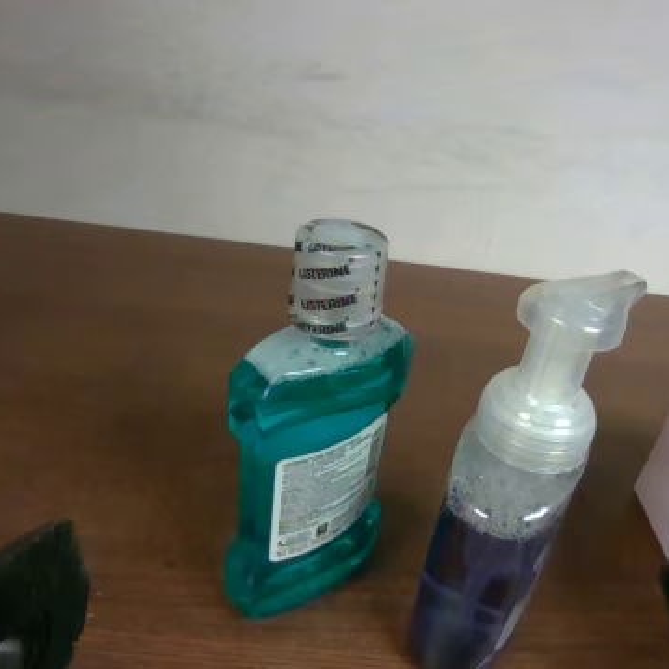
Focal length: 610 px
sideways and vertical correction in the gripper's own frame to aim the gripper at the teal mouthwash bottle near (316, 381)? 22 mm to the left / 32 mm down.
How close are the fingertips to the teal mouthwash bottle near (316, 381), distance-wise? Approx. 112 mm.
